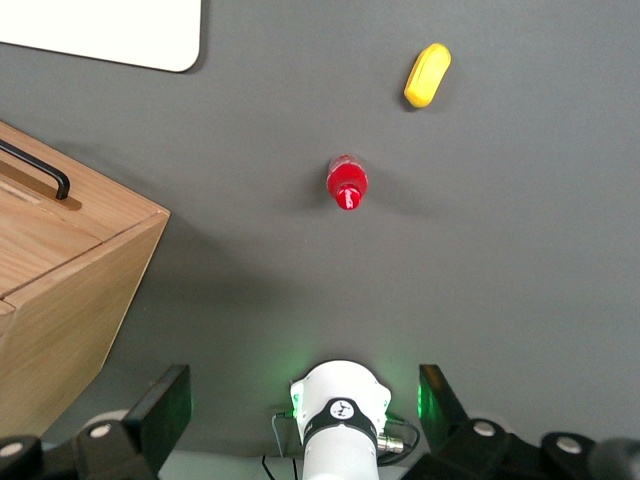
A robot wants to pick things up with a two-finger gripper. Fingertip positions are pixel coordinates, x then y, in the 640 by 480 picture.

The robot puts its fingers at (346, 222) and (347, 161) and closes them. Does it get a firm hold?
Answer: Yes

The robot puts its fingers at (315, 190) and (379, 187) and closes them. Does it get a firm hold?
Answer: Yes

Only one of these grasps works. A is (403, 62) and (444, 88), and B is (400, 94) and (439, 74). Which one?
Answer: A

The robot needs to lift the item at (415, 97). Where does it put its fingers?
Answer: [[405, 66], [441, 85]]

